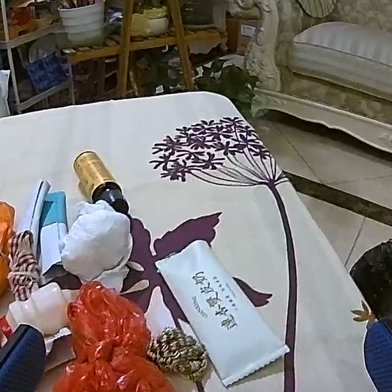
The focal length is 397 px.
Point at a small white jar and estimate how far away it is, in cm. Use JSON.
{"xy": [34, 311], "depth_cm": 18.7}
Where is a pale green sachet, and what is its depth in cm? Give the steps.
Pixel: (221, 322)
Edges: (191, 326), (245, 296)
Apparent size = √((245 − 191)² + (326 − 296)²) = 62 px
Real size ≈ 3.3 cm
Depth = focal length × real size ÷ apparent size = 397 × 3.3 ÷ 62 = 21.1 cm
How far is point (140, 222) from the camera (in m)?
0.276
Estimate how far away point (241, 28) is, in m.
2.484
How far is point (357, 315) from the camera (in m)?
0.210
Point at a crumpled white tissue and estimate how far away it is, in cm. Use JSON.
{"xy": [99, 243], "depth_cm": 21.7}
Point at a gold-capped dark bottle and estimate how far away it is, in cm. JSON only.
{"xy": [101, 180], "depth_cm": 28.0}
